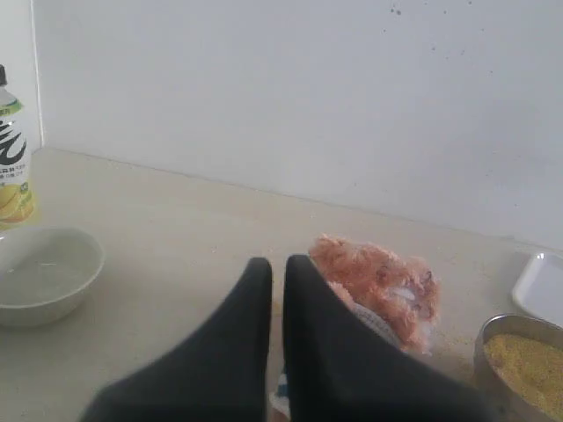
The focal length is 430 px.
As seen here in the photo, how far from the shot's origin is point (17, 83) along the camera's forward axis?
2.098ft

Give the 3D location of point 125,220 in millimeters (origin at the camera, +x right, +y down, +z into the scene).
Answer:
(-219, 41, 617)

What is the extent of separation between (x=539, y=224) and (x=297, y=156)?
428 millimetres

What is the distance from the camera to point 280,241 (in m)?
0.637

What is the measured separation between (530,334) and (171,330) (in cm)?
38.4

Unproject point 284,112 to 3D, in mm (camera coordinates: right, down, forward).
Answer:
(7, -123, 678)

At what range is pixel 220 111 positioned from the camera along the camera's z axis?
26.97 inches

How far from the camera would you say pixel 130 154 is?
74.5 cm

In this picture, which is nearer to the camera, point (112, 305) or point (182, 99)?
point (112, 305)

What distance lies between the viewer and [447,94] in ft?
2.107

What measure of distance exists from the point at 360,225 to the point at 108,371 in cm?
44.3

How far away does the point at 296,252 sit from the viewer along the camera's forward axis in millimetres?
620

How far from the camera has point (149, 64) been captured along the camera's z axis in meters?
0.655

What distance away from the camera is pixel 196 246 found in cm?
59.1

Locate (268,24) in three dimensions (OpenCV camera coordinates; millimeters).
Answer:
(-16, -235, 611)

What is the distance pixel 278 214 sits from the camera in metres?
0.704

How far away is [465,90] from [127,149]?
54.5 cm

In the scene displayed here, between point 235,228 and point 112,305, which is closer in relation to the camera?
point 112,305

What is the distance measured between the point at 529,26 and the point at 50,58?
68.8 cm

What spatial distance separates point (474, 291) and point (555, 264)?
0.198 metres

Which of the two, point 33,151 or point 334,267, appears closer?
point 334,267
